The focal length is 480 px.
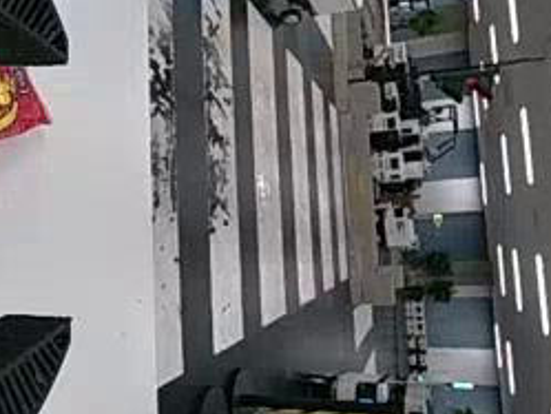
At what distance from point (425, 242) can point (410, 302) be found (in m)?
1.667

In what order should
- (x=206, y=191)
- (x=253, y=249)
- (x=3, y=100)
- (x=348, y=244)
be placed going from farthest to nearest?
(x=348, y=244), (x=253, y=249), (x=206, y=191), (x=3, y=100)

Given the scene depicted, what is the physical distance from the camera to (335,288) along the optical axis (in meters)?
5.459

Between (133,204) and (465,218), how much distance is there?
44.211 feet

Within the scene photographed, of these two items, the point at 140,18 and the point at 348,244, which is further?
the point at 348,244

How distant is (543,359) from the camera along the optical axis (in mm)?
7920

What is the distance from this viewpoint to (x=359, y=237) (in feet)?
22.674

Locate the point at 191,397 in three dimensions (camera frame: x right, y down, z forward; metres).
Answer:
(-0.388, 0.866, 2.198)

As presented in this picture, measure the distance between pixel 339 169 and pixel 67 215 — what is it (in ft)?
19.501

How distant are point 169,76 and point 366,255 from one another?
208.70 inches

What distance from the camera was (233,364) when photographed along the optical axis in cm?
267.8

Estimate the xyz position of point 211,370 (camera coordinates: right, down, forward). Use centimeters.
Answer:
(-32.5, 81.6, 241.1)

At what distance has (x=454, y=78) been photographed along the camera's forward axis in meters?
6.105

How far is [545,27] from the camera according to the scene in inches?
244.07

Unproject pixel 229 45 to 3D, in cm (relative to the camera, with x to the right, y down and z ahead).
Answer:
(-28.9, -99.1, 289.3)

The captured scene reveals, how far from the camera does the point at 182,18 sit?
233.3 cm

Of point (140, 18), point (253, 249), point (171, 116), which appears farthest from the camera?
point (253, 249)

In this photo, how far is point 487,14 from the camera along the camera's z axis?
9944 millimetres

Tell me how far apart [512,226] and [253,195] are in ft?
27.121

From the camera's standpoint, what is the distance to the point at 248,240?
302.1 centimetres

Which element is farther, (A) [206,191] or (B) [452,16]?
(B) [452,16]

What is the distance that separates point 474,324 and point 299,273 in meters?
10.605

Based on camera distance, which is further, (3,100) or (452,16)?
(452,16)
